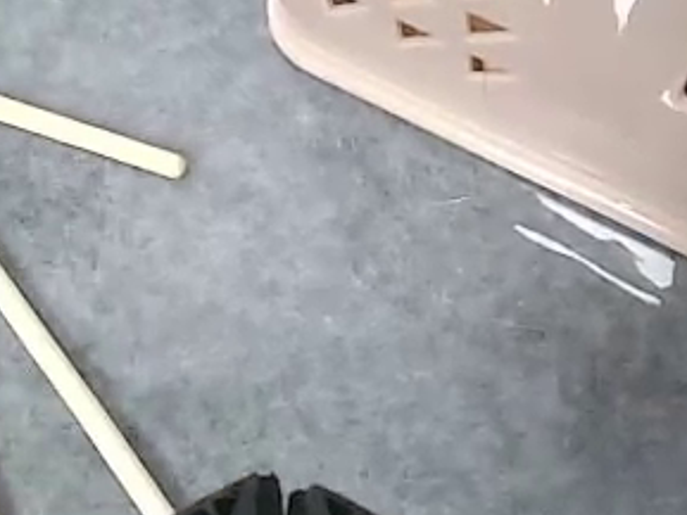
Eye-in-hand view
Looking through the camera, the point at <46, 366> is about 23.5 centimetres away.
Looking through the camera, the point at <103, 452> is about 22.8 centimetres away.
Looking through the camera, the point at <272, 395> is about 22.9 centimetres away.
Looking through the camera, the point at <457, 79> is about 21.4 centimetres away.
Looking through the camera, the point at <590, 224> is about 23.2 centimetres away.
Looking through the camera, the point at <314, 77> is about 25.1 centimetres away.
